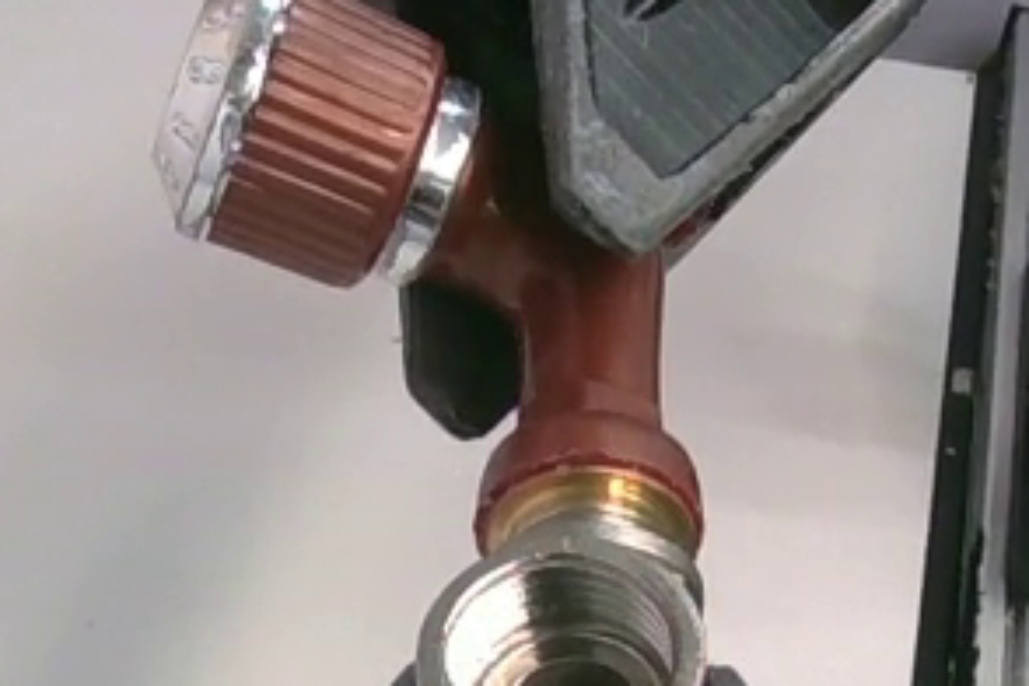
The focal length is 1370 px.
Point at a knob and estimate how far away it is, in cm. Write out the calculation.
Location: (316, 138)
Opposite edges: (179, 76), (455, 186)
Span in pixels = sqrt((455 - 179)^2 + (186 - 76)^2) = 297 px
Actual span: about 3.6 cm
Depth = focal length * actual span / span in pixels = 1370 * 3.6 / 297 = 16.6 cm
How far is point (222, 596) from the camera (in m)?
0.500
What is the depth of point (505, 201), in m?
0.182
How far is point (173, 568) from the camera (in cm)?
50.6
